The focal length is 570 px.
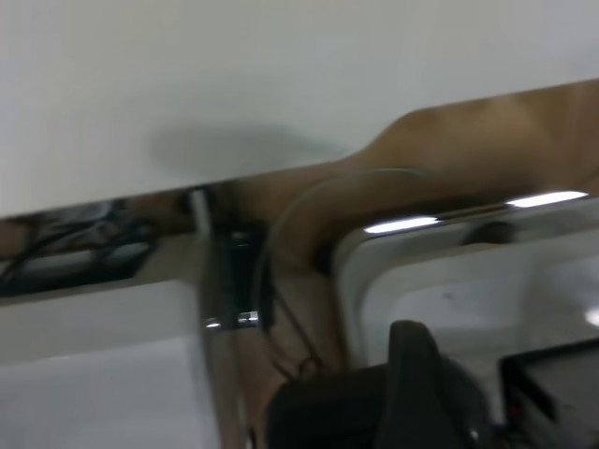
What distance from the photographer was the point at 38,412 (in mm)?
408

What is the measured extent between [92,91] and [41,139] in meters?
0.046

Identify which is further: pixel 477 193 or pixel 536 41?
pixel 477 193

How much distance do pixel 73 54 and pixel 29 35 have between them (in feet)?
0.094

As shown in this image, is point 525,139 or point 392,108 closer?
point 392,108

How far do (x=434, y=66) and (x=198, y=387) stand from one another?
28.4cm

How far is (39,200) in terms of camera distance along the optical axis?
0.388 m

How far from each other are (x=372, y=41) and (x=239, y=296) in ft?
0.860

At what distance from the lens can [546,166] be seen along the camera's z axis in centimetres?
54.1

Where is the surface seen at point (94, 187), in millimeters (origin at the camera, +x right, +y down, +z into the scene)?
(-143, -30, 391)

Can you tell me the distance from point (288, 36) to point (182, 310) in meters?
0.204

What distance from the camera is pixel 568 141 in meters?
0.537

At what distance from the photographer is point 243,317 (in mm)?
540

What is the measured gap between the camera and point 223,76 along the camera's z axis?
15.20 inches

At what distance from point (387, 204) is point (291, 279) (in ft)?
0.372

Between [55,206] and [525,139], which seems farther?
[525,139]

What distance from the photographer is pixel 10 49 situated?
36.8 centimetres

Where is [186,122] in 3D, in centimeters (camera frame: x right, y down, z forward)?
(-8.1, -7.4, 38.9)

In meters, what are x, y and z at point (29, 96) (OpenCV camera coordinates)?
(-0.179, -0.087, 0.375)

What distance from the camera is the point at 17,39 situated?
36.7cm

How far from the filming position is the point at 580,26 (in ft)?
1.343
